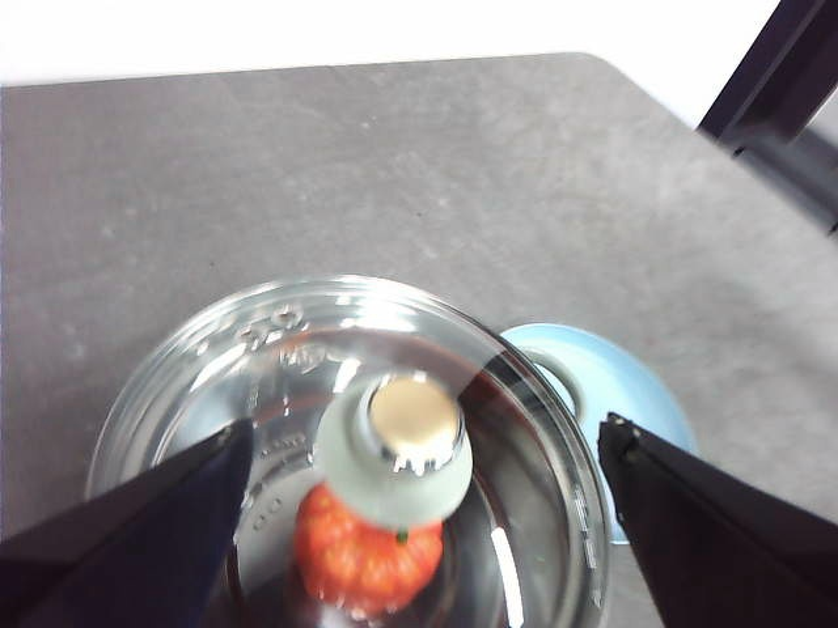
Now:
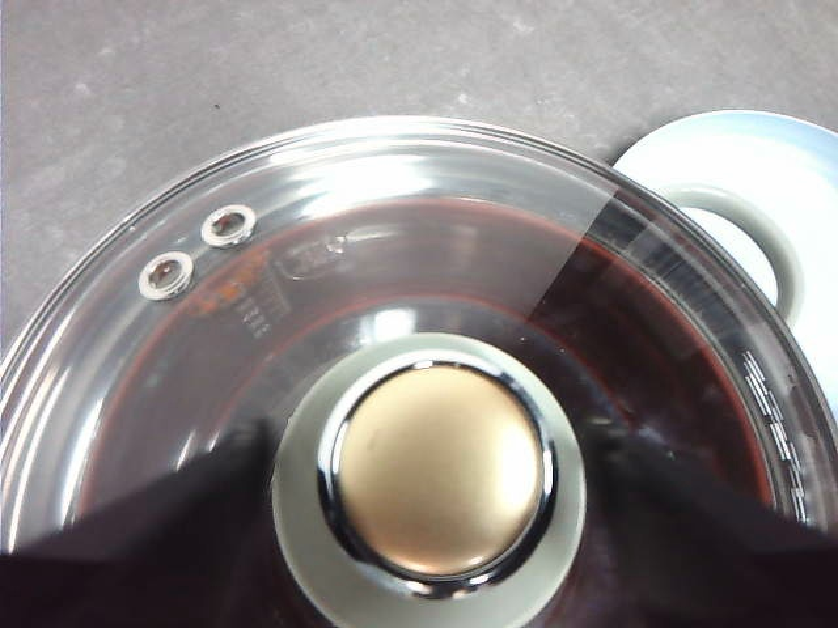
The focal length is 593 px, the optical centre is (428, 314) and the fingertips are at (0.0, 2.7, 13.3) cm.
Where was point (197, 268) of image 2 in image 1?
[267, 337]
